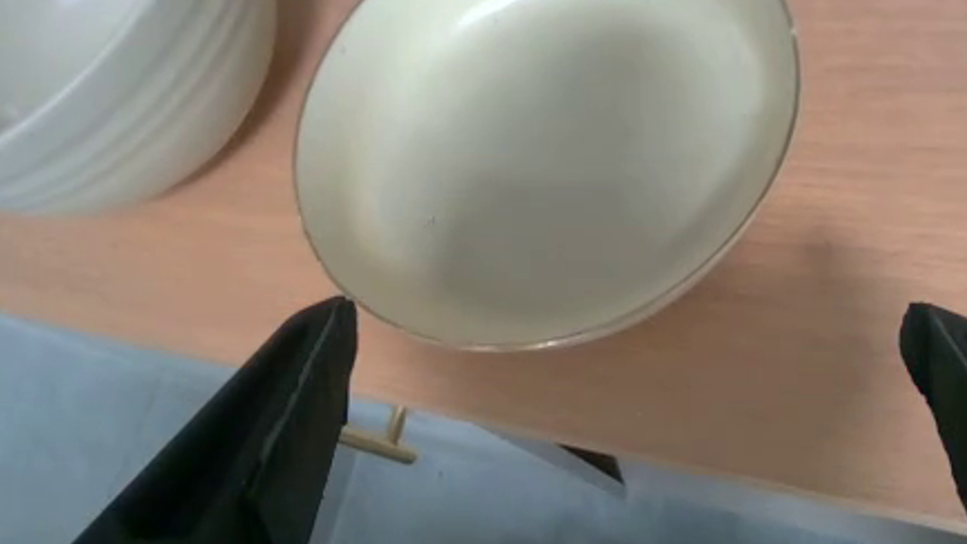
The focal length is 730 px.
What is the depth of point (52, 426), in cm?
63.1
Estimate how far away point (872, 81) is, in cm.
21.9
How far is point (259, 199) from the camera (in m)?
0.258
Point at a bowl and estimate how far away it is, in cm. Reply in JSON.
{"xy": [551, 108], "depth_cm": 24.1}
